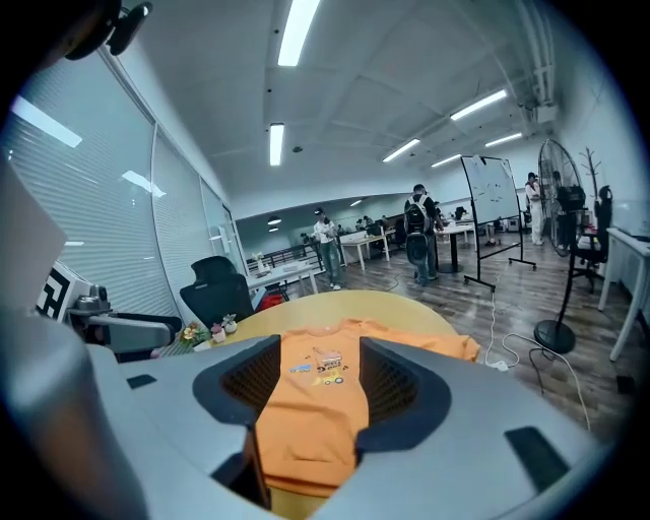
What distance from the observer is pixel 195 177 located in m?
1.466

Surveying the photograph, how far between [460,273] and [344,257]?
304.0cm

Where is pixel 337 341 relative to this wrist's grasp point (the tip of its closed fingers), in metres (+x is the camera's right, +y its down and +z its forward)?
(0.057, 0.191, 0.338)

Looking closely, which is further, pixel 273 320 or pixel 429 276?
pixel 429 276

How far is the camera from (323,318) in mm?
627

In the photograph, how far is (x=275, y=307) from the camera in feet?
2.917

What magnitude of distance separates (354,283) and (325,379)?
284.1 centimetres

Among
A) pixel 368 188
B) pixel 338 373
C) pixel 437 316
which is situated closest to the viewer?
pixel 338 373

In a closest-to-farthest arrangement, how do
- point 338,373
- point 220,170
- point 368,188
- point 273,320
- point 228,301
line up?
point 338,373 < point 273,320 < point 228,301 < point 220,170 < point 368,188

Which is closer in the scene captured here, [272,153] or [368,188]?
[272,153]

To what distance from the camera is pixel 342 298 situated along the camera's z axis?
0.780m

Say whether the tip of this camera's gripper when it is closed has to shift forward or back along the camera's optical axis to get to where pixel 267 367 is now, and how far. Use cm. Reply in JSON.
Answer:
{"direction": "back", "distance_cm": 2.0}

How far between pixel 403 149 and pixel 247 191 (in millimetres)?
4145

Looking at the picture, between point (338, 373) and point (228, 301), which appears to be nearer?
point (338, 373)

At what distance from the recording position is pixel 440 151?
147.35 inches

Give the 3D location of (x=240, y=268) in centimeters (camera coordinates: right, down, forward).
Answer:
(-182.2, 11.4, 318.9)

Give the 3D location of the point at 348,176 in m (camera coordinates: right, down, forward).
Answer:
(0.840, -2.709, 4.332)

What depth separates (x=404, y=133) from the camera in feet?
10.628

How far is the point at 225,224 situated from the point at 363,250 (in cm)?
377.3

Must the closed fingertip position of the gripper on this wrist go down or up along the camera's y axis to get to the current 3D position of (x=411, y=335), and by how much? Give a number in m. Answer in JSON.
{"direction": "down", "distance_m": 0.153}

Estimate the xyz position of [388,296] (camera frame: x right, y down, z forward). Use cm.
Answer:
(30.3, 14.8, 65.5)

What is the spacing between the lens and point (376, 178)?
4.595 metres

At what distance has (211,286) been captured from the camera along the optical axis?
82.6 centimetres

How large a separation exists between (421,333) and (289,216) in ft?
16.515

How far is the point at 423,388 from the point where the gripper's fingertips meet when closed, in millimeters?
77

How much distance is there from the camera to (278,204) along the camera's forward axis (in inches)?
154.14

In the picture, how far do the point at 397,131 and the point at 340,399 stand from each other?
5.278m
